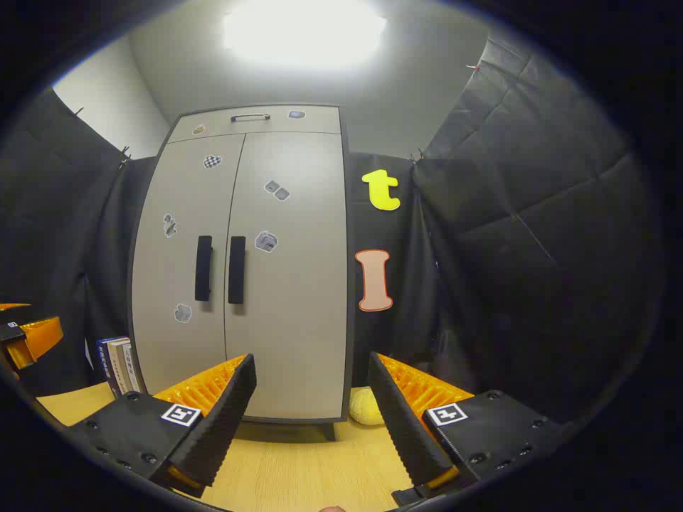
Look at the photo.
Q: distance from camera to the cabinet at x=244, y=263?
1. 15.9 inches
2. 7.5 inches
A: 1
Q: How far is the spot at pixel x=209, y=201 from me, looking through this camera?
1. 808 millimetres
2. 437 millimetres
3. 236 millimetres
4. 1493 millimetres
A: 2
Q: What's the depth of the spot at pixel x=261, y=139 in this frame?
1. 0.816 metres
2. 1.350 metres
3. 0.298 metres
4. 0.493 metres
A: 4
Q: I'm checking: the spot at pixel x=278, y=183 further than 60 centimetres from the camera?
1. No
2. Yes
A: 1
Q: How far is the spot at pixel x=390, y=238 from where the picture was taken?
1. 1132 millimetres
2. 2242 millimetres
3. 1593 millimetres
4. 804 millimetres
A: 1
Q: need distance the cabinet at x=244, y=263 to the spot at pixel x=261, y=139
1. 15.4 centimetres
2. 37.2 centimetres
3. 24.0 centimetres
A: 2
